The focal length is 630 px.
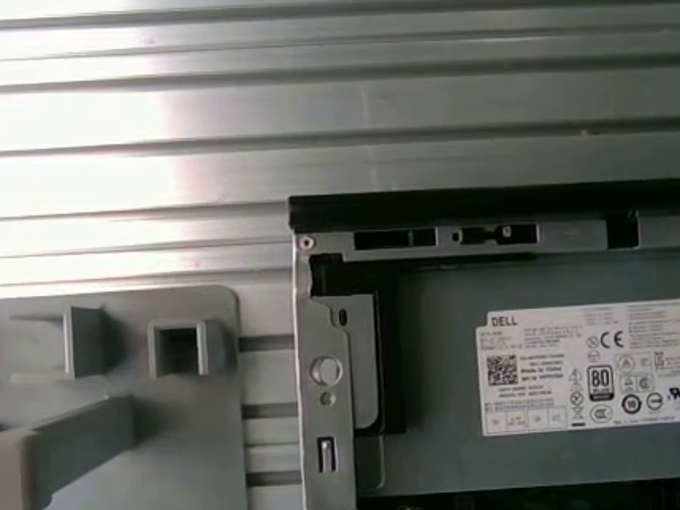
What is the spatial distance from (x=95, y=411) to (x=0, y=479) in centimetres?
9.0

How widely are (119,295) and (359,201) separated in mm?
215

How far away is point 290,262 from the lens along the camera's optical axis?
1.228 feet

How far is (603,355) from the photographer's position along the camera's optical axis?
0.699 feet

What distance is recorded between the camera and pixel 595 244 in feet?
0.68

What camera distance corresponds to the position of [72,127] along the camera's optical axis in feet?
1.25

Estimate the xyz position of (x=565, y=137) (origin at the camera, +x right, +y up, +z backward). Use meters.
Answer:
(0.136, 0.071, -0.383)

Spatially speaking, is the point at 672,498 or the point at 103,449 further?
the point at 672,498

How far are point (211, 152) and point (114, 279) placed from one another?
94 millimetres

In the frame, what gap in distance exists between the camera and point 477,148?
38.2cm

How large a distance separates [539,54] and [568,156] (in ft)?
0.21

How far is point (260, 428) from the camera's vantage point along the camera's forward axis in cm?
36.4

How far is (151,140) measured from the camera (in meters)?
0.38

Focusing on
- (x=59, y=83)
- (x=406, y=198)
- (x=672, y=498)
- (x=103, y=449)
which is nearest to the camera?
(x=406, y=198)

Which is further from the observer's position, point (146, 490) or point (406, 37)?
point (406, 37)

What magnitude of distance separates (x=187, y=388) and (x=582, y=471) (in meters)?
0.23

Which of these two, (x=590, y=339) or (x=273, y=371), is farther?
(x=273, y=371)

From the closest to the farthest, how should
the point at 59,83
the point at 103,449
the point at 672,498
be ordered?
1. the point at 103,449
2. the point at 672,498
3. the point at 59,83

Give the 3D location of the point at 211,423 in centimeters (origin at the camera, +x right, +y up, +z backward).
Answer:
(-7.4, -9.8, -35.8)

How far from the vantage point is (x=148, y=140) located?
0.38 metres

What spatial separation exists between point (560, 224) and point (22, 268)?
308 millimetres

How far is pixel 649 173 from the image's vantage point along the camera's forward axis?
14.98 inches

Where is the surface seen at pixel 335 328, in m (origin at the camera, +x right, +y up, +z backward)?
(-0.001, -0.024, -0.200)
